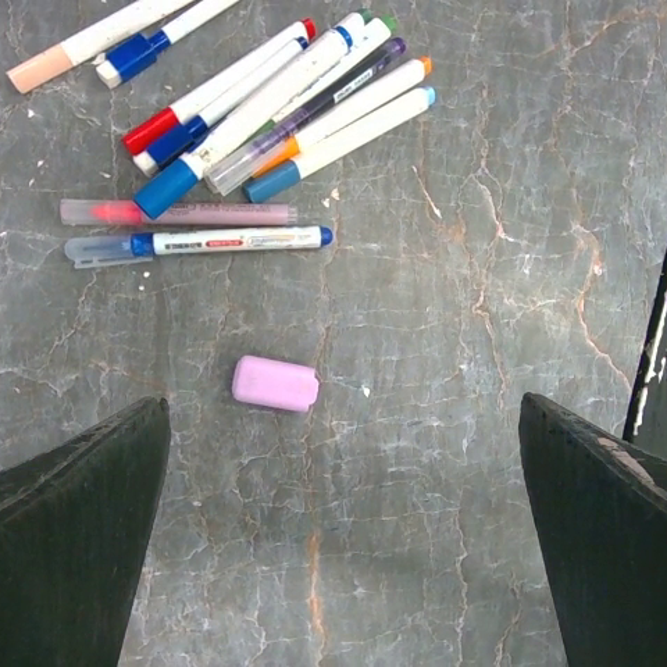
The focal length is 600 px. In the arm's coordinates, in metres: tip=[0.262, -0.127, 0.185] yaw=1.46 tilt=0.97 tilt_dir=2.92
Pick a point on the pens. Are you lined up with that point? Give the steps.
Pens: pixel (278, 103)
Going straight down, the gripper lands at: (297, 396)
Gap right in the image ≈ -0.010 m
Gap up in the image ≈ 0.151 m
Image right, in the arm's axes = (cos(yaw), sin(yaw)) = (cos(1.46), sin(1.46)) = (0.111, 0.994)
Image up, in the arm's axes = (-sin(yaw), cos(yaw)) = (-0.994, 0.111)
Move = gap right · image right + gap up · image up = -0.010 · (0.111, 0.994) + 0.151 · (-0.994, 0.111) = (-0.151, 0.007) m
New position = tip + move = (0.262, -0.127) + (-0.151, 0.007) = (0.111, -0.120) m
Distance to move = √((-0.151)² + 0.007²) = 0.151 m
Lined up (within 0.02 m)? 0.151 ≥ 0.02, so no
